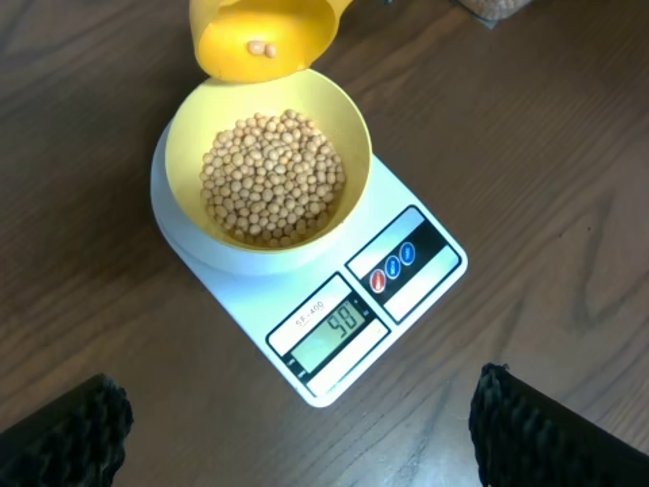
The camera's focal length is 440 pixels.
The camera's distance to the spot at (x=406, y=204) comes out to 12.5 inches.
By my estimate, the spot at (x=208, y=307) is 12.2 inches from the camera.
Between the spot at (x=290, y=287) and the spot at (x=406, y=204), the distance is 4.0 inches.
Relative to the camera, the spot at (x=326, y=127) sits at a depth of 11.5 inches.
